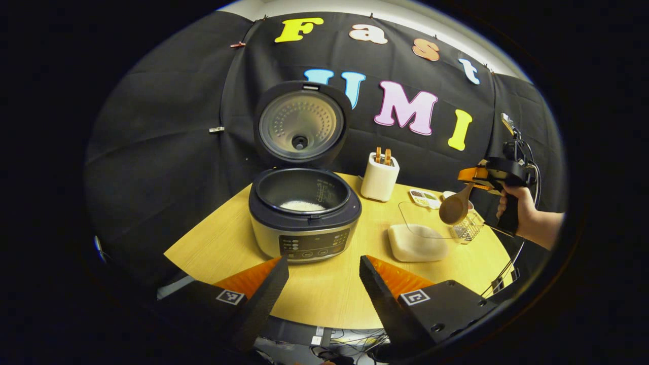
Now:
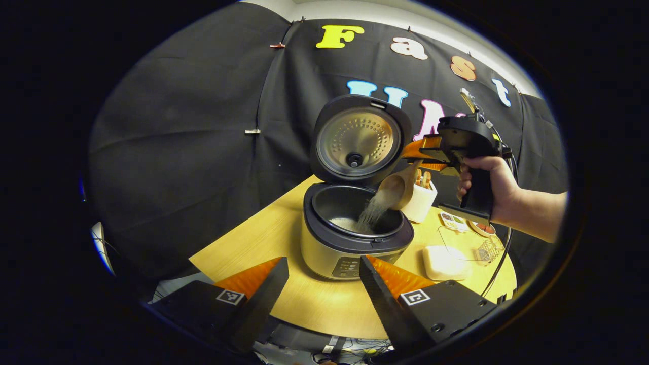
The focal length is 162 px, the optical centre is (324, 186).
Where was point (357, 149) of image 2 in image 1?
[301, 131]
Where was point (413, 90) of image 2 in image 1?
[372, 73]
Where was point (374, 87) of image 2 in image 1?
[331, 73]
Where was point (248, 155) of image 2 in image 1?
[215, 153]
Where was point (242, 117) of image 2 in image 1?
[205, 117]
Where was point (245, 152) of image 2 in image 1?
[212, 150]
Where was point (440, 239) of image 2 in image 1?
[408, 217]
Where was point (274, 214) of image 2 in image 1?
[236, 205]
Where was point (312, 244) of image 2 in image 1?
[257, 227]
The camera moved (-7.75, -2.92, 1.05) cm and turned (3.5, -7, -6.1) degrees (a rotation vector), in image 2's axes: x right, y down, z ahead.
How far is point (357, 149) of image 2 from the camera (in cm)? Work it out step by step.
Same point in image 1: (301, 131)
Lens distortion: too large to triangulate
Estimated depth ≈ 38.5 cm
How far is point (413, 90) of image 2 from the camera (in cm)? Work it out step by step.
Same point in image 1: (372, 73)
Lens distortion: too large to triangulate
Estimated depth ≈ 63.1 cm
